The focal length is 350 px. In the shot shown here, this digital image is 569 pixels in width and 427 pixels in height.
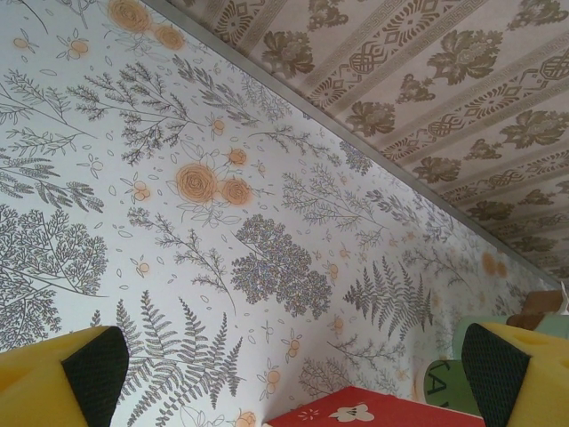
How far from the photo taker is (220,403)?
29.5 cm

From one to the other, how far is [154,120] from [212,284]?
0.164 m

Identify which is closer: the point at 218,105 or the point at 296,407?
the point at 296,407

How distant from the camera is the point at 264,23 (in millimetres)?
390

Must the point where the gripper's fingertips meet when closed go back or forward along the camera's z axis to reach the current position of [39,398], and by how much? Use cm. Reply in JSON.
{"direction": "back", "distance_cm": 3.0}

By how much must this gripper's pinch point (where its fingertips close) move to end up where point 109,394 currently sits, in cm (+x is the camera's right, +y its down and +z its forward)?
(-4.7, 1.1, -0.7)

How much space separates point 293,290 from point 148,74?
261mm

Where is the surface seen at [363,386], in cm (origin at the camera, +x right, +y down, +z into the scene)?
(8.3, 18.9, 37.8)

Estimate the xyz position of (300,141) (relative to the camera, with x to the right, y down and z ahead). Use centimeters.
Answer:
(1.6, -8.8, 42.1)

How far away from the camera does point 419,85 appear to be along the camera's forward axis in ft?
1.337

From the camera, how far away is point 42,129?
0.276m

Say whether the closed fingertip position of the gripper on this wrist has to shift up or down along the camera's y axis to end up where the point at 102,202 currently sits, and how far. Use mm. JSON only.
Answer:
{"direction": "up", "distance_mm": 44}

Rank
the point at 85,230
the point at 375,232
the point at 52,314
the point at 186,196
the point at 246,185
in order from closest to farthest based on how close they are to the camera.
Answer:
the point at 52,314 → the point at 85,230 → the point at 186,196 → the point at 246,185 → the point at 375,232

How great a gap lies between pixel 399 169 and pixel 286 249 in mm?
261

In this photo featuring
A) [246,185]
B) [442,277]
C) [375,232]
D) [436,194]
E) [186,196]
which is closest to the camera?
[186,196]

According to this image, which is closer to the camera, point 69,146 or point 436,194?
point 69,146

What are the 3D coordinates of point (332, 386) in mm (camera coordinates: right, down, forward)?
(46, 179, 358)

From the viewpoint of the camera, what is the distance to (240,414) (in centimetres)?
30.2

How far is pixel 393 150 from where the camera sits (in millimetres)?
515

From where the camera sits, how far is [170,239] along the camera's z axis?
30.8 centimetres

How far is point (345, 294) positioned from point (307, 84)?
26.8 cm

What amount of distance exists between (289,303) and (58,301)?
0.661 ft

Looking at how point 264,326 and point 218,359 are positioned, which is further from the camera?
point 264,326

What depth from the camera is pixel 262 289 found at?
0.344 m

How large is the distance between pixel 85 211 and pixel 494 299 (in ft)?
1.942

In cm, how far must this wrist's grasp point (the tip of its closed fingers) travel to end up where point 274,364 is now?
26.1

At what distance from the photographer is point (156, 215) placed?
30.7 cm
